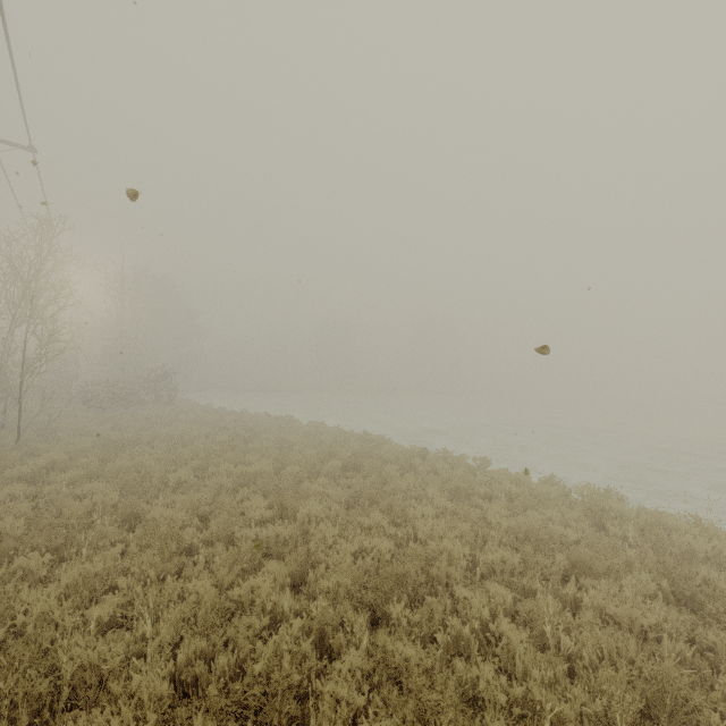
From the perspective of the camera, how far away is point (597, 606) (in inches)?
190

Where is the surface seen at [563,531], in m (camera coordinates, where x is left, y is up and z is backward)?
(-3.61, -3.04, -6.55)

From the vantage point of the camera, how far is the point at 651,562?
17.6 feet

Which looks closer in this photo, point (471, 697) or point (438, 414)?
point (471, 697)

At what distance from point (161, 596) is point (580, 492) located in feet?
29.2

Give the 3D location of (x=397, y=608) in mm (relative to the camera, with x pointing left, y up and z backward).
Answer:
(-423, -3005, -4441)

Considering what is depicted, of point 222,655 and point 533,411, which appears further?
point 533,411

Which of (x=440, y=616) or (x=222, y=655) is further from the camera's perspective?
(x=440, y=616)

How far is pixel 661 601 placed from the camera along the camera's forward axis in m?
4.88

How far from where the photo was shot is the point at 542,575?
18.2 feet

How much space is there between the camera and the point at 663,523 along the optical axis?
734 cm

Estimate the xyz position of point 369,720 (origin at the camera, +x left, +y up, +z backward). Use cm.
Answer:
(-5, -297, -301)

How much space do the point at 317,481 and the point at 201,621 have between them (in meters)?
5.66

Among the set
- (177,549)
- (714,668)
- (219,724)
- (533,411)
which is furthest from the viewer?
(533,411)

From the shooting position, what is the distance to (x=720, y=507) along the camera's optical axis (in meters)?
9.82

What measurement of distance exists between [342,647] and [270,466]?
6.78 metres

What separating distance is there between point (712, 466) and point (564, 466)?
19.9ft

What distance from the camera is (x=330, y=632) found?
4.07 m

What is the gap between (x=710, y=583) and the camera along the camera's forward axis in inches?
211

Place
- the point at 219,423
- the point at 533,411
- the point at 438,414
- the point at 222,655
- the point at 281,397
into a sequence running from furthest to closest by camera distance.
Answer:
the point at 281,397, the point at 533,411, the point at 438,414, the point at 219,423, the point at 222,655
